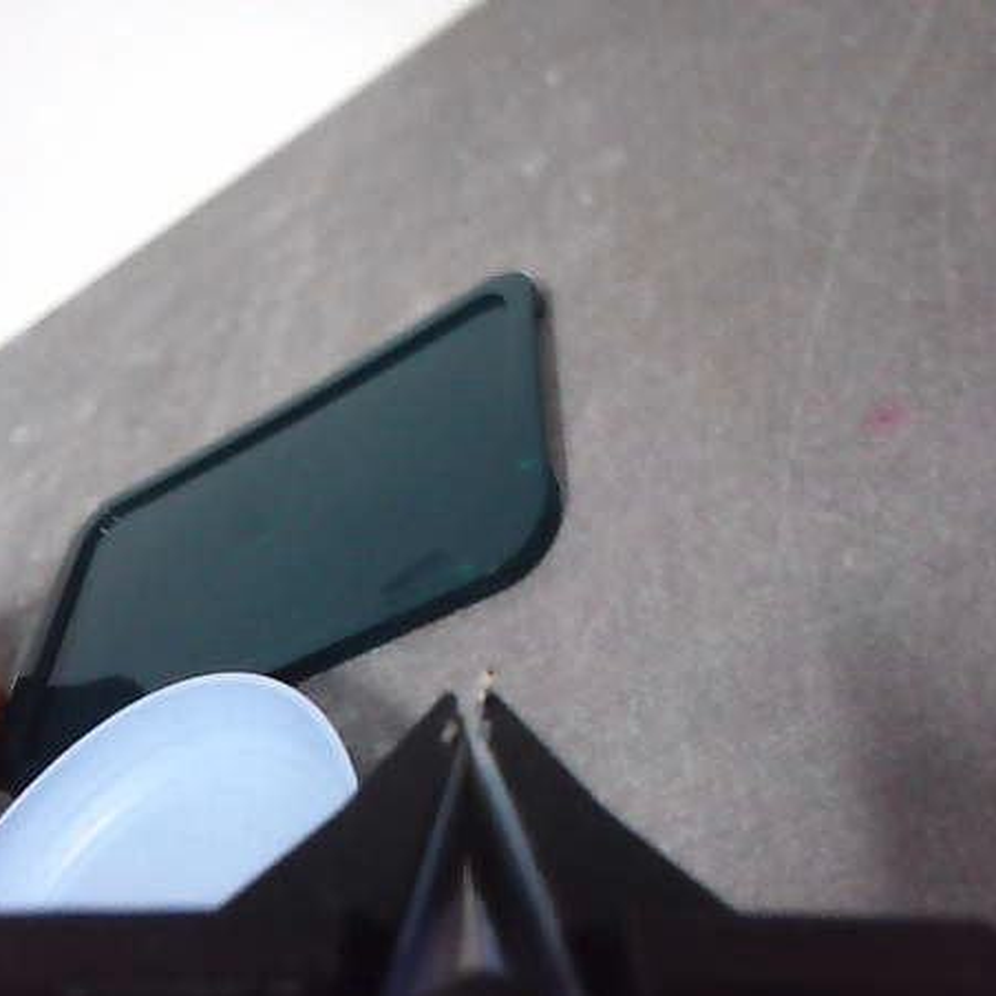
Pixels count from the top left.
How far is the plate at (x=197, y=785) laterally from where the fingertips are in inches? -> 3.4 in left
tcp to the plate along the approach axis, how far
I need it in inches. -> 6.5 in
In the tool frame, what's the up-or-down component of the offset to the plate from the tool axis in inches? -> 4.8 in down
